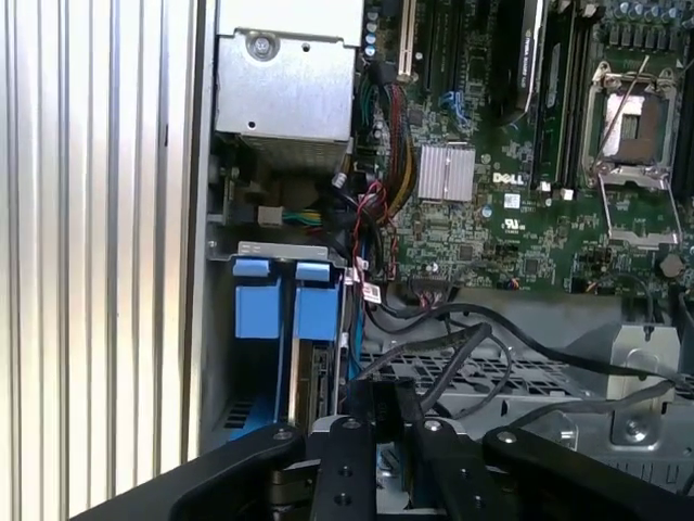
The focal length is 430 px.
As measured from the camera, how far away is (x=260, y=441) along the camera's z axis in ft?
0.338

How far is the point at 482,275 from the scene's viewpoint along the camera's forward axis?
0.362 meters

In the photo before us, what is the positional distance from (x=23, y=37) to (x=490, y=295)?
0.433 m

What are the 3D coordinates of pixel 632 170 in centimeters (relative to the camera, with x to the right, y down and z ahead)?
(23.9, -8.0, 35.5)

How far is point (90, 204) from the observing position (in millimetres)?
348

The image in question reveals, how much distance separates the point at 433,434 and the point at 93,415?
0.358 metres

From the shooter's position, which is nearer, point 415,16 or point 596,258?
point 415,16

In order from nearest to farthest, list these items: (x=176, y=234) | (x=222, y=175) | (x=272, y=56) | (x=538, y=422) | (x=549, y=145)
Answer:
(x=272, y=56) → (x=222, y=175) → (x=538, y=422) → (x=549, y=145) → (x=176, y=234)

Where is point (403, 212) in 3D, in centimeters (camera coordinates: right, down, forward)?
(4.7, -4.4, 35.0)

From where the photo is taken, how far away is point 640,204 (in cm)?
36.6

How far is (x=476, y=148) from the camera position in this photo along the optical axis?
34.9 centimetres

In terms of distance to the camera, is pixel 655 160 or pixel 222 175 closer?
pixel 222 175

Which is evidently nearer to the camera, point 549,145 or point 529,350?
point 549,145

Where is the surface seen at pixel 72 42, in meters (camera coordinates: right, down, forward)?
(-0.218, -0.177, 0.337)

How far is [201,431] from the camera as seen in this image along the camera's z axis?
8.28 inches

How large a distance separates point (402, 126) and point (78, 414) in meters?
0.350

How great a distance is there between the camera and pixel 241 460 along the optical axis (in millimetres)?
95

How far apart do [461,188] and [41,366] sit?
37.6 cm

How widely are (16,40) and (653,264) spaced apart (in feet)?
1.821

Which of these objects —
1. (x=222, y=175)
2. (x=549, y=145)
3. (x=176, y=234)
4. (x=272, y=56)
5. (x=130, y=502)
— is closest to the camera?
(x=130, y=502)

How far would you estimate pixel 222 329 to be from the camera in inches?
10.09

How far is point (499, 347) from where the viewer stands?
1.249 feet

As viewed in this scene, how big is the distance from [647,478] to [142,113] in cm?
46.9
